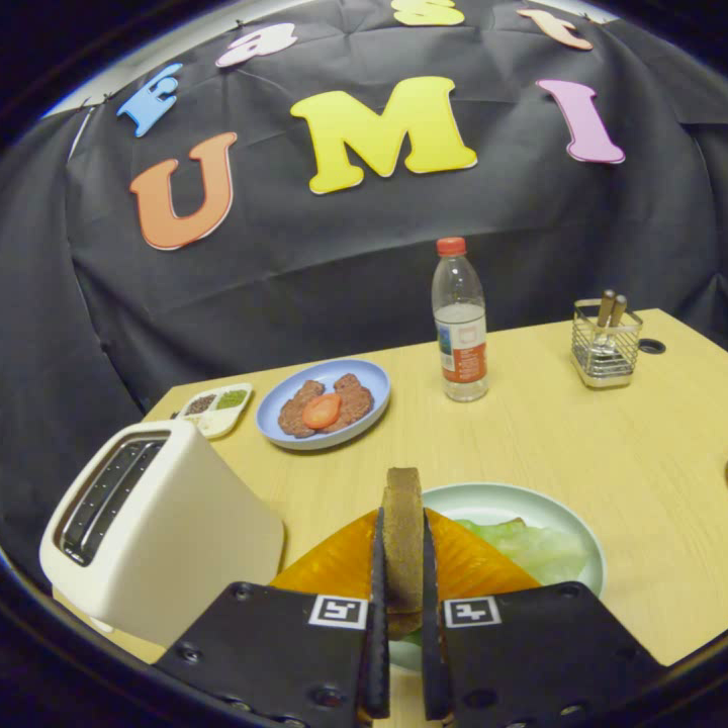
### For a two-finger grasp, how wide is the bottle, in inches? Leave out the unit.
2.3

